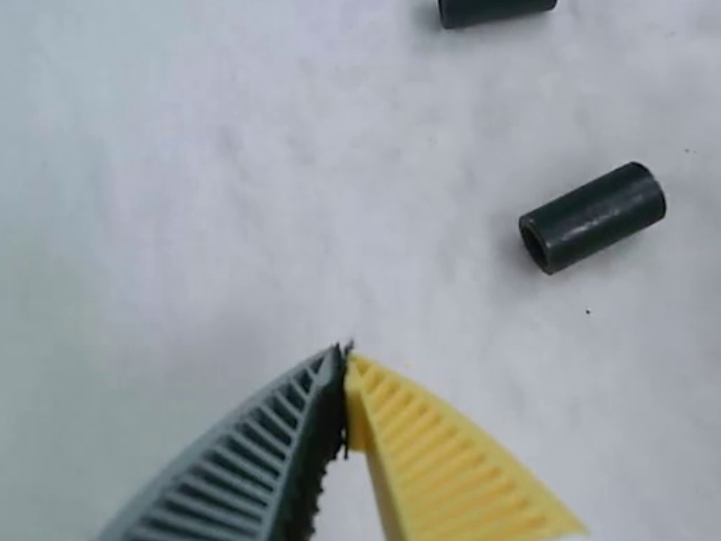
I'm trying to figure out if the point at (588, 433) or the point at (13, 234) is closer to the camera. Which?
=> The point at (588, 433).
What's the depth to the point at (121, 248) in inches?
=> 8.0 inches.
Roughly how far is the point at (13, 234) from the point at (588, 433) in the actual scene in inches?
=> 7.5 inches.
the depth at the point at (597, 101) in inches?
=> 7.2 inches.
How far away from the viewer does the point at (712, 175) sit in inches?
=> 6.7 inches.
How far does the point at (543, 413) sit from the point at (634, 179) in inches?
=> 2.6 inches.
